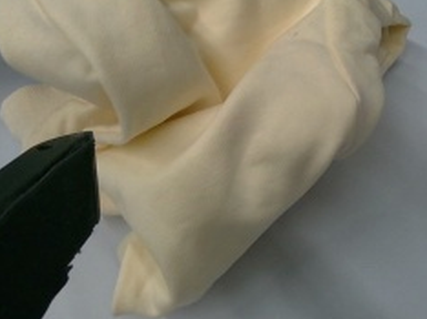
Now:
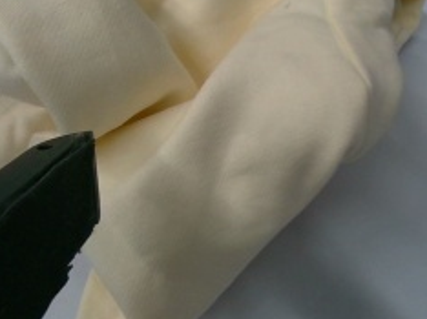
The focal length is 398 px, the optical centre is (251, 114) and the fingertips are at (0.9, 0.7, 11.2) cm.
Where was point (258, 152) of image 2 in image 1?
[271, 147]
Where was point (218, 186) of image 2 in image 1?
[239, 172]
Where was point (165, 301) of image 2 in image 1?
[194, 261]
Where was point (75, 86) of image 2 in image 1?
[136, 90]
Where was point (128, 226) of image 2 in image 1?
[170, 200]
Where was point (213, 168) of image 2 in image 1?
[237, 158]
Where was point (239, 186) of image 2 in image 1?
[256, 173]
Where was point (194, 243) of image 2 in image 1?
[219, 215]
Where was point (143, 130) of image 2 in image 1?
[179, 126]
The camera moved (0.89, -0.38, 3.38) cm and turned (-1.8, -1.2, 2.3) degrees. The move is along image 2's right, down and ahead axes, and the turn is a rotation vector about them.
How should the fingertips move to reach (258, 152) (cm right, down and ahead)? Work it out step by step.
Match in image 1: (271, 147)
Lens distortion: small
With the camera's turn undone = (271, 147) rotated by (1.8, 1.2, -2.3) degrees = (280, 133)
Parallax in x = 280 - 258 = 22 px
Pixels from centre = 280 - 251 = 29 px
Depth = (focal length * move right - pixels from centre * move ahead) / parallax = (398 * 0.89 - 29 * 3.38) / 22 = (354.22 - 98.02) / 22 = 256.2 / 22 = 11.6 cm
Right of the camera = (x - centre x) * depth / focal length = (258 - 251) * 11.6 / 398 = 0.2 cm
Down from the camera = (y - centre y) * depth / focal length = (152 - 114) * 11.6 / 398 = 1.1 cm
Offset = (right, down, depth) - fingertips = (0.2, 1.1, 11.6) - (0.9, 0.7, 11.2) = (-0.7, 0.4, 0.4) cm
Between the fingers? yes
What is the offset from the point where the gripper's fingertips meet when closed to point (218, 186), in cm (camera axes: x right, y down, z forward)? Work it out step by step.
Match in image 1: (239, 172)
Lens distortion: small
With the camera's turn undone = (239, 172) rotated by (1.8, 1.2, -2.3) degrees = (249, 160)
Parallax in x = 249 - 218 = 31 px
Pixels from centre = 249 - 251 = -2 px
Depth = (focal length * move right - pixels from centre * move ahead) / parallax = (398 * 0.89 - (-2) * 3.38) / 31 = (354.22 - (-6.76)) / 31 = 360.98 / 31 = 11.6 cm
Right of the camera = (x - centre x) * depth / focal length = (218 - 251) * 11.6 / 398 = -1.0 cm
Down from the camera = (y - centre y) * depth / focal length = (186 - 114) * 11.6 / 398 = 2.1 cm
Offset = (right, down, depth) - fingertips = (-1.0, 2.1, 11.6) - (0.9, 0.7, 11.2) = (-1.9, 1.4, 0.4) cm
Between the fingers? maybe
